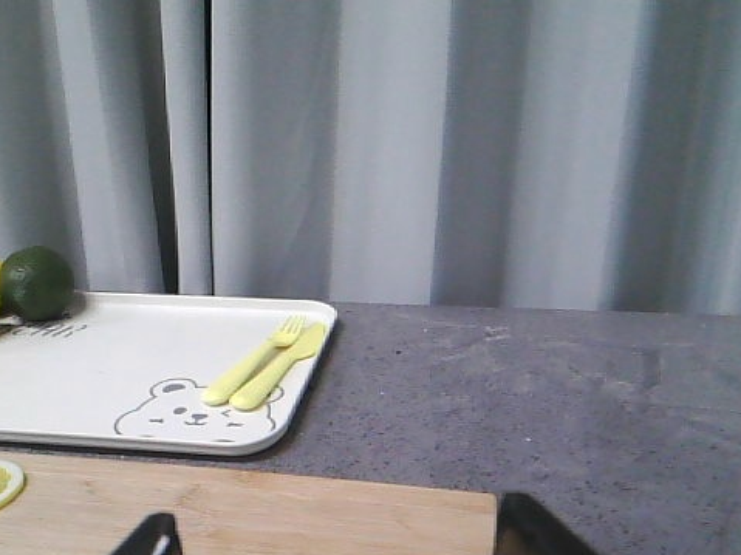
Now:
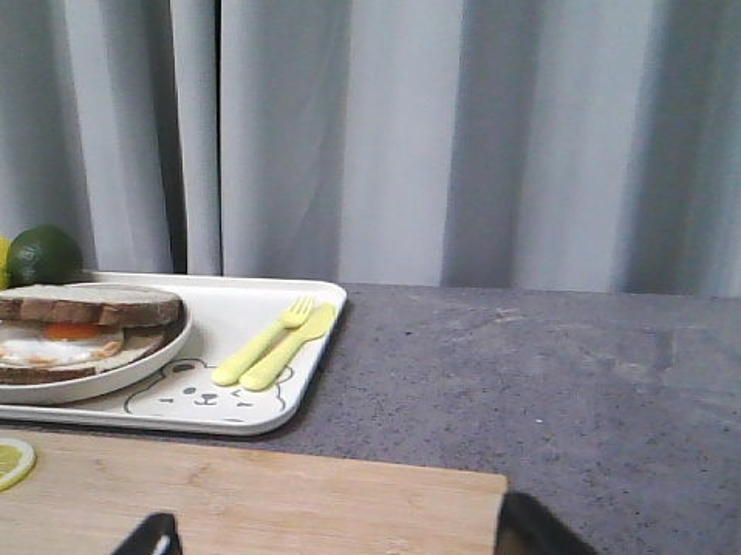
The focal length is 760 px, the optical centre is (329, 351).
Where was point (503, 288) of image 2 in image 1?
[493, 306]
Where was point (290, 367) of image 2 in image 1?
[280, 386]
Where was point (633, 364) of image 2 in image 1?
[621, 381]
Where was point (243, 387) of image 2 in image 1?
[233, 407]
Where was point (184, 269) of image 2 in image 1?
[176, 289]
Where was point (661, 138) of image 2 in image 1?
[646, 158]
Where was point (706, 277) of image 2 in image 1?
[693, 295]
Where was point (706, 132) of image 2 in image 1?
[690, 152]
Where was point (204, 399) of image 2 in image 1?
[195, 419]
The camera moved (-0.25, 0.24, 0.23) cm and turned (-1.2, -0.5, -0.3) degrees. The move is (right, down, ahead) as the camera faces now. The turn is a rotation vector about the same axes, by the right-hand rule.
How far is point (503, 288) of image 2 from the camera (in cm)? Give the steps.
Same point in image 1: (493, 306)
Lens distortion: small
Corrected for the turn = (493, 306) rotated by (1.2, 0.5, 0.3) degrees = (500, 291)
Shift in x = 500 - 503 = -3 px, too small to triangulate
Depth by eye ~ 73.7 cm
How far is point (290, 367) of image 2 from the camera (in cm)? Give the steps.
Same point in image 1: (280, 386)
Lens distortion: small
Corrected for the turn = (280, 386) rotated by (1.2, 0.5, 0.3) degrees = (287, 370)
Shift in x = 287 - 290 = -3 px, too small to triangulate
Depth by eye ~ 58.0 cm
